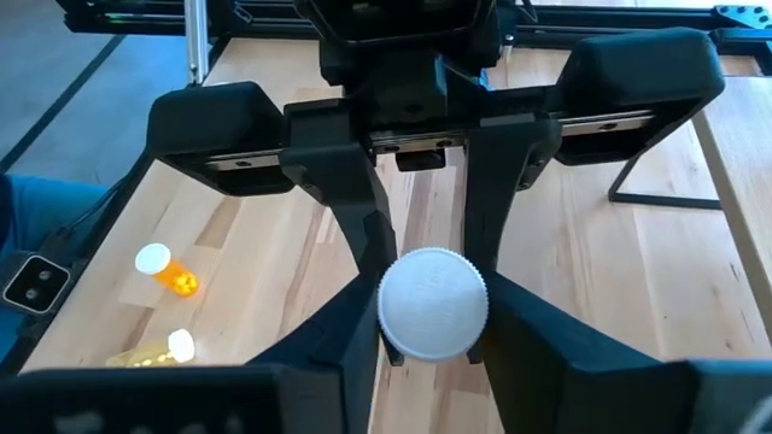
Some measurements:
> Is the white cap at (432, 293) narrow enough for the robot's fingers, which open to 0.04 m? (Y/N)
Y
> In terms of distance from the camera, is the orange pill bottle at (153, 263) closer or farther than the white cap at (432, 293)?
Farther
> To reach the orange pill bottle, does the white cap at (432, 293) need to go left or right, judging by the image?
Left
